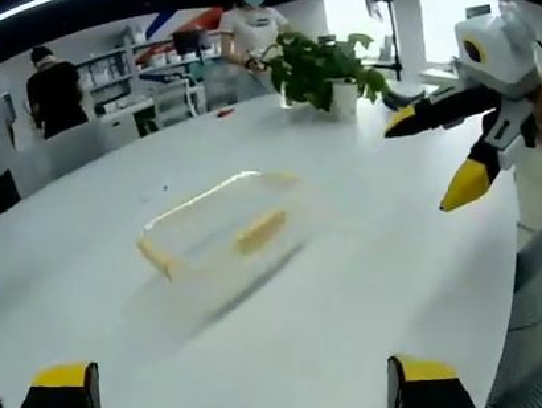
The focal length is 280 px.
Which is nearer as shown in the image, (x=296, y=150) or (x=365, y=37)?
(x=296, y=150)

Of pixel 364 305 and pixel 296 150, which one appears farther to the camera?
pixel 296 150

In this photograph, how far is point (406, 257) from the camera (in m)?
0.295

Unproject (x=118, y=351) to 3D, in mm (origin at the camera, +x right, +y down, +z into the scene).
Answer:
(-152, 146, 222)

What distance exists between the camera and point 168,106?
2.844 metres

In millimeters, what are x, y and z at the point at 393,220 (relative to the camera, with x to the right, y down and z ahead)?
(168, 19, 359)

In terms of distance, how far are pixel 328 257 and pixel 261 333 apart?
0.399ft

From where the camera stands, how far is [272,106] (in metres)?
1.151

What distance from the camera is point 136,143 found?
3.292ft

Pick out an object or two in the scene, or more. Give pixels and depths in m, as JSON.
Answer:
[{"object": "white table", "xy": [250, 351], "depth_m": 0.220}]

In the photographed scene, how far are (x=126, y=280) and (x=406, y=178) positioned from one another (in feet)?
1.558

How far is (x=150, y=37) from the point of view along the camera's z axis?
4.271 meters

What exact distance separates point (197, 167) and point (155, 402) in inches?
20.62

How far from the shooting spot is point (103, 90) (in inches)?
158.78

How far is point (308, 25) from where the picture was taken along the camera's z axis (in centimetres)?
527.7

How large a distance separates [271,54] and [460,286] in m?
0.875

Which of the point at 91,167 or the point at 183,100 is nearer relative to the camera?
the point at 91,167

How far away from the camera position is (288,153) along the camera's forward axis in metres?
0.623
